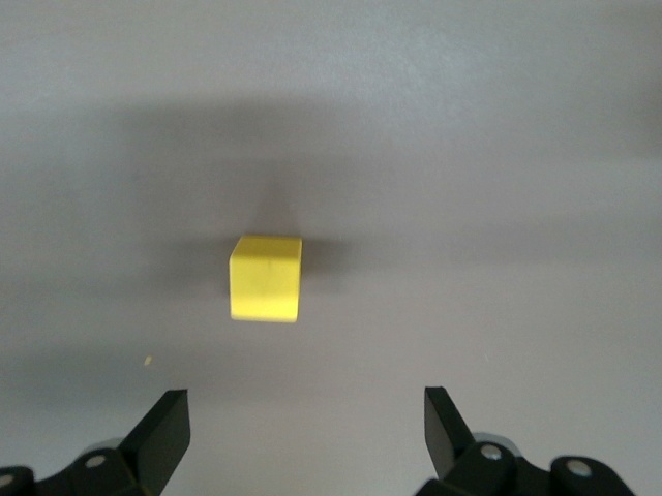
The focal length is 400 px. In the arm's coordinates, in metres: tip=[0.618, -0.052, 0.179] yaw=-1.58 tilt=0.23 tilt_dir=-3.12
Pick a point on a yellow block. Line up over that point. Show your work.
Yellow block: pixel (265, 262)
Where the gripper would land: (315, 248)
Gap right in the image ≈ -0.033 m
Gap up in the image ≈ 0.010 m (measured parallel to the ground, though from here the point appears below the landing spot)
Image right, in the arm's axes = (cos(yaw), sin(yaw)) = (cos(-1.58), sin(-1.58)) = (-0.009, -1.000)
Image up, in the arm's axes = (-sin(yaw), cos(yaw)) = (1.000, -0.009)
Move = gap right * image right + gap up * image up = -0.033 * (-0.009, -1.000) + 0.010 * (1.000, -0.009) = (0.010, 0.033) m
Target = tip + move = (0.618, -0.052) + (0.010, 0.033) = (0.628, -0.019) m
Length of the move = sqrt(0.010^2 + 0.033^2) = 0.034 m
Lined up before the move (within 0.02 m)? 0.034 >= 0.02, so no
